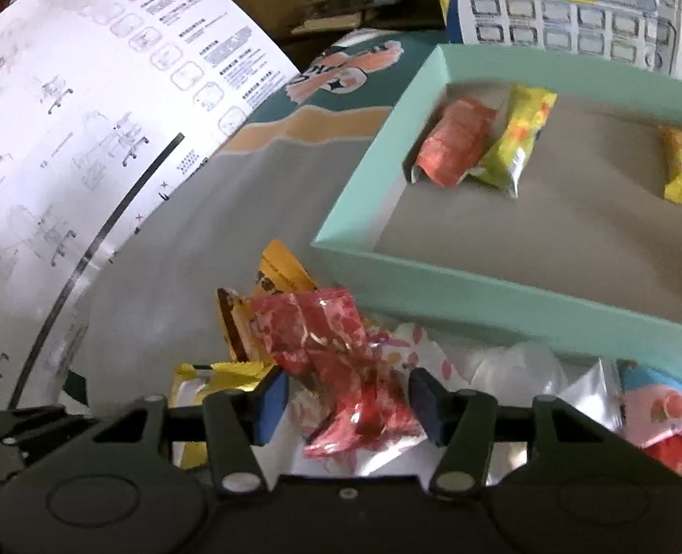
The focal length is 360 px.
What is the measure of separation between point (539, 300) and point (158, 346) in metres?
0.250

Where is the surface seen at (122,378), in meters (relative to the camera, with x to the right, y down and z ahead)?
(-0.171, 0.078, 0.238)

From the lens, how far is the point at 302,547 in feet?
0.132

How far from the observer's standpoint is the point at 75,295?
0.308 metres

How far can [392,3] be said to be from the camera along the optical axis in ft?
1.502

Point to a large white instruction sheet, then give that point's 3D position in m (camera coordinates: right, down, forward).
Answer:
(64,137), at (-0.303, -0.156, 0.290)

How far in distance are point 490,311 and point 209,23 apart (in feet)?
1.655

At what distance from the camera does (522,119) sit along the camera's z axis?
0.696 ft

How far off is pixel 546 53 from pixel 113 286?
1.476 feet

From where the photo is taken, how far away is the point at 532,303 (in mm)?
129

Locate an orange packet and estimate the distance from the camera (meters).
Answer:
(455, 142), 0.242 meters

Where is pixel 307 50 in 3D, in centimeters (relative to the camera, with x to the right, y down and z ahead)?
(-6.1, -40.5, 55.4)

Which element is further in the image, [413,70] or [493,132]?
[413,70]

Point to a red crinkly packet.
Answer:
(333, 352)

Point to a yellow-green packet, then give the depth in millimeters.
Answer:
(519, 142), 208 millimeters

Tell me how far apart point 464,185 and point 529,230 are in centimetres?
5.9

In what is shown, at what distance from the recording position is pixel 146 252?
32.0 centimetres

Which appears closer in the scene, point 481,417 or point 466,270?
point 481,417

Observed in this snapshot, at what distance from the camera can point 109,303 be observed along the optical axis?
0.971 feet

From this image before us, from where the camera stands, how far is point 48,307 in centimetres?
28.5

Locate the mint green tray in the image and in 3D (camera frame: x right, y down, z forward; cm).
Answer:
(480,283), at (5.5, 0.2, 13.5)
